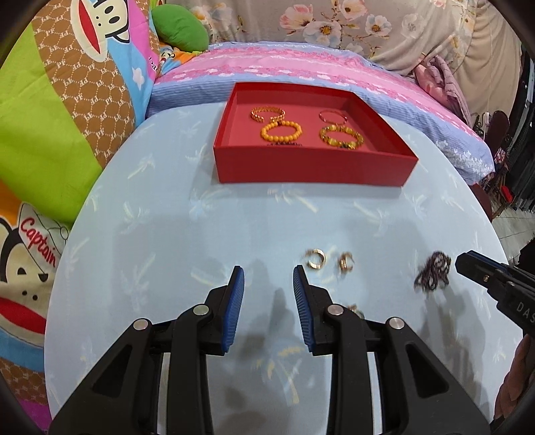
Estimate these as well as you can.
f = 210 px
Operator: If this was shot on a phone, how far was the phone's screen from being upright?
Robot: 53°.
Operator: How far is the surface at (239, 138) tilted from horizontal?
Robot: 1°.
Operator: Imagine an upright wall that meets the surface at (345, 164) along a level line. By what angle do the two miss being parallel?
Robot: 2°.
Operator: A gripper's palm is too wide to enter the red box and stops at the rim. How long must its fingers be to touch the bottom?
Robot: 49 millimetres.
